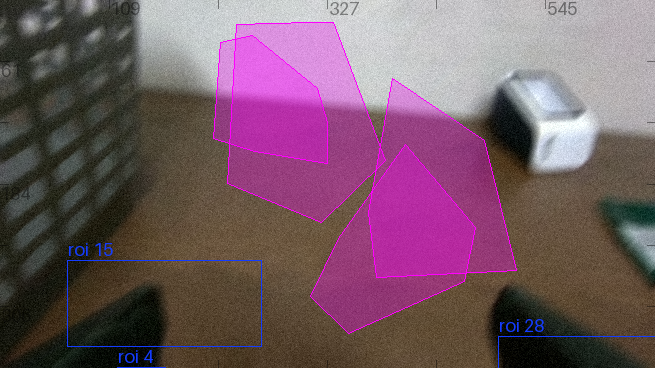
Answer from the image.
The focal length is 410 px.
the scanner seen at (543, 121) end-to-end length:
143 mm.
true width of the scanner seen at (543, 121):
102 mm.
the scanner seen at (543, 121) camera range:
470 mm.
